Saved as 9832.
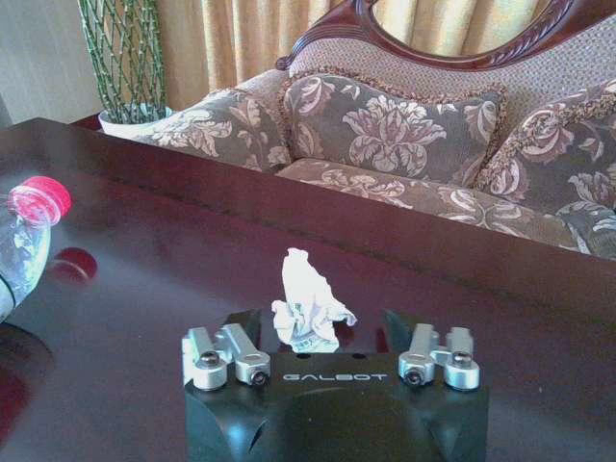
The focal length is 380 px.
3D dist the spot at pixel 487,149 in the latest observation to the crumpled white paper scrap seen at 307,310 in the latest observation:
44.8in.
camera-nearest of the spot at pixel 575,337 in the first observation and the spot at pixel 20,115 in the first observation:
The spot at pixel 575,337 in the first observation.
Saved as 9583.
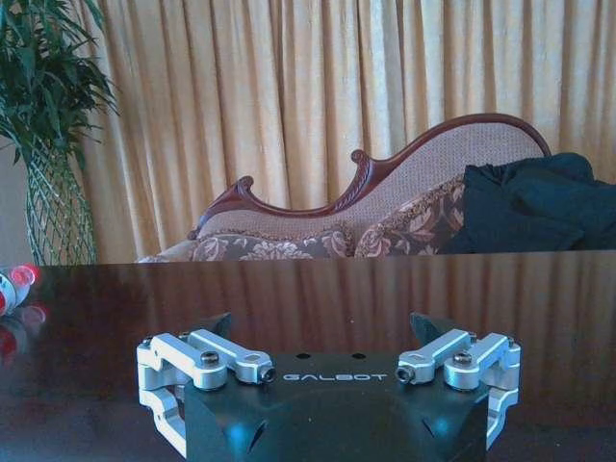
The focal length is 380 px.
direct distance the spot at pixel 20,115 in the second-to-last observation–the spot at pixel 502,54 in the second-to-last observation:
91.5in.
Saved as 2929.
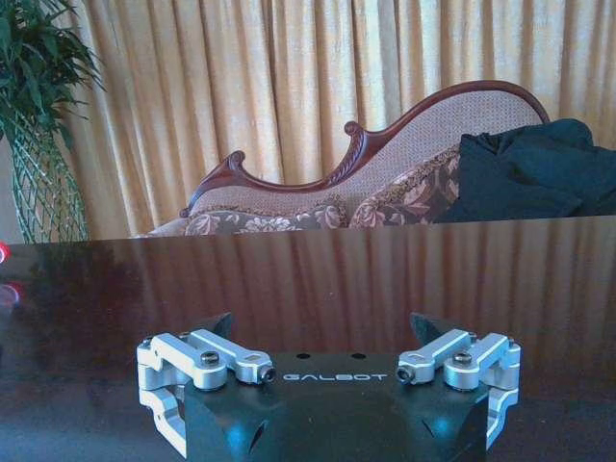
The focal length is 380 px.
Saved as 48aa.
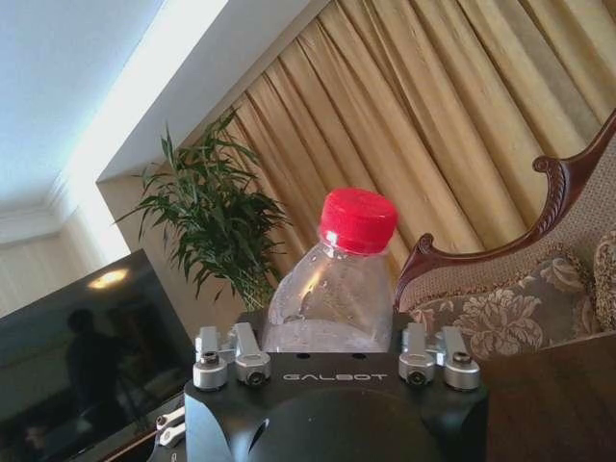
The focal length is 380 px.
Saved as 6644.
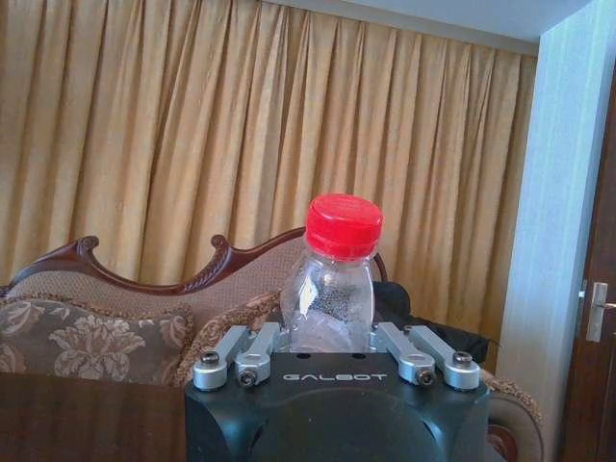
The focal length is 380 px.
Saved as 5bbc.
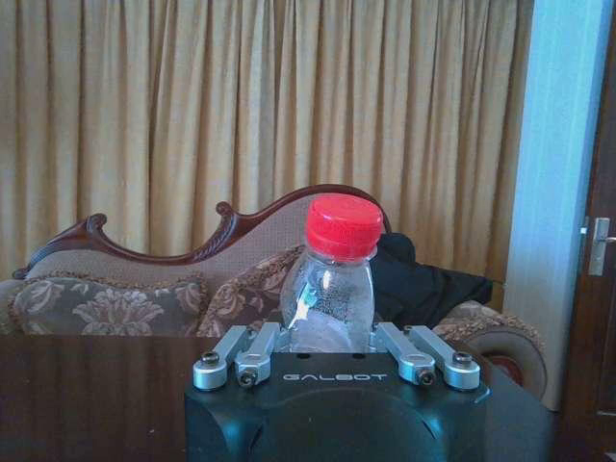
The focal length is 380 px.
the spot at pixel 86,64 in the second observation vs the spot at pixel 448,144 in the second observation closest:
The spot at pixel 448,144 in the second observation.
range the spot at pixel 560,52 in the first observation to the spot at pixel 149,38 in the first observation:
60.5in.
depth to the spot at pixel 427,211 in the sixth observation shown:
96.9in.
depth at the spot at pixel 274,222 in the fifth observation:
89.9in.
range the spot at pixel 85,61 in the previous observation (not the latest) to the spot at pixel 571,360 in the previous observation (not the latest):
111.6in.
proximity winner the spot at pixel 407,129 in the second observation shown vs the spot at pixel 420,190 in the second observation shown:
The spot at pixel 420,190 in the second observation shown.
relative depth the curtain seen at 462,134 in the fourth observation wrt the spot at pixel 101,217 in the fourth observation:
-26.5in.
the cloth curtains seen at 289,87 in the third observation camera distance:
87.2in.
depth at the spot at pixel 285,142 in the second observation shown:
90.7in.
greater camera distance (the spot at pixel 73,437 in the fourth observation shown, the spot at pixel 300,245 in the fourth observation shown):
The spot at pixel 300,245 in the fourth observation shown.
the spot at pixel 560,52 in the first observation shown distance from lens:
44.5in.
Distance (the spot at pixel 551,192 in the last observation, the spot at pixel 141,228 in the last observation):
84.7in.
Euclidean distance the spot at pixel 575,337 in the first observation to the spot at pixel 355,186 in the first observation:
36.8in.
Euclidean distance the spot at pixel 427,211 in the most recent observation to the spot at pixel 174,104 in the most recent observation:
66.9in.
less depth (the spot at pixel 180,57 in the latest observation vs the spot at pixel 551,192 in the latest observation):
The spot at pixel 551,192 in the latest observation.
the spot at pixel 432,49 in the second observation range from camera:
80.6in.
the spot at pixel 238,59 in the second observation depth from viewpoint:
89.2in.
